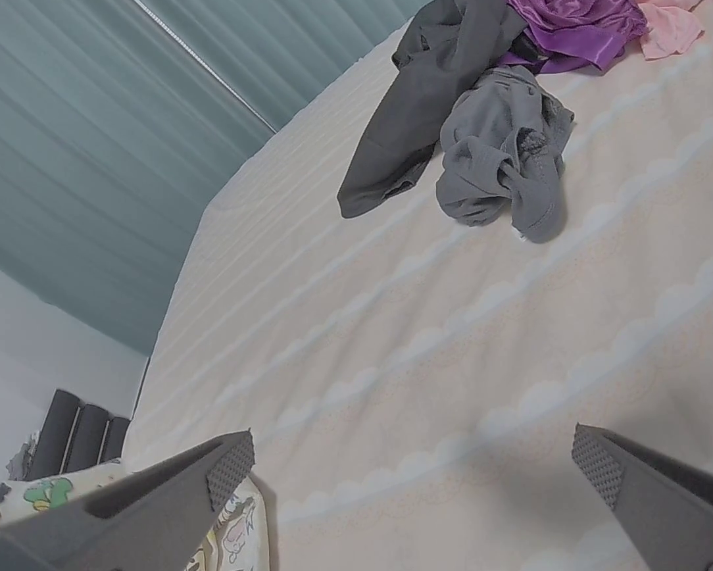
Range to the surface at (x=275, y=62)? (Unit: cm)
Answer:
122.1 centimetres
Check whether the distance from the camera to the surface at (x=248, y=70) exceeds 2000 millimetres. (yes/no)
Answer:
no
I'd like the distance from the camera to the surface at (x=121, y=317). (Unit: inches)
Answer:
76.6 inches
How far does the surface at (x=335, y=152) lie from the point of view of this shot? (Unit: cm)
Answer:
59.0 centimetres
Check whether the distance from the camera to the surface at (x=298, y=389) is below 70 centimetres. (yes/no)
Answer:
yes
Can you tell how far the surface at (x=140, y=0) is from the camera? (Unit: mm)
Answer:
956 millimetres
